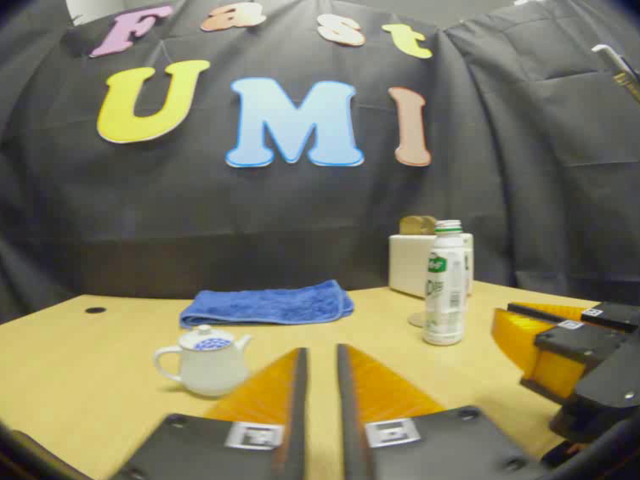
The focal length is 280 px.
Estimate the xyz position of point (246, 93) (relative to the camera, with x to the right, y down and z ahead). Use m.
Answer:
(-0.213, -0.486, 0.668)

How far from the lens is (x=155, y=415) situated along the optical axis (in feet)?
0.605

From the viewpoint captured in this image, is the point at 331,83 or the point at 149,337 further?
the point at 331,83

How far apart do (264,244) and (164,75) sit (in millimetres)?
716

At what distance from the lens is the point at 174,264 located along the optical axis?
2.090ft

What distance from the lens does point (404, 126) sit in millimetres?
754

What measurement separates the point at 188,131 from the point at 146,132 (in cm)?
13.2

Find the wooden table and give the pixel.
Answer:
[58, 377]

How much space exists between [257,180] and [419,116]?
0.571 meters

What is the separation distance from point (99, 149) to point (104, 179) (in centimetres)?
12.0

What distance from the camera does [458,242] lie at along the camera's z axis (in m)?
0.342

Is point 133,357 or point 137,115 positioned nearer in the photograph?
point 133,357

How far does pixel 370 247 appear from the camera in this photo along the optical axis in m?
0.728

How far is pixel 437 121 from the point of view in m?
0.764

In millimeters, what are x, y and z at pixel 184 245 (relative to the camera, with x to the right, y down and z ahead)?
(-351, 19, 640)

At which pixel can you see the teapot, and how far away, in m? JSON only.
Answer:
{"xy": [206, 359], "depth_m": 0.223}

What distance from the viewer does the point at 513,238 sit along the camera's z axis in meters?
0.677

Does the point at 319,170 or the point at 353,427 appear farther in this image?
the point at 319,170

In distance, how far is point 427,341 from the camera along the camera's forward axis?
37.0cm
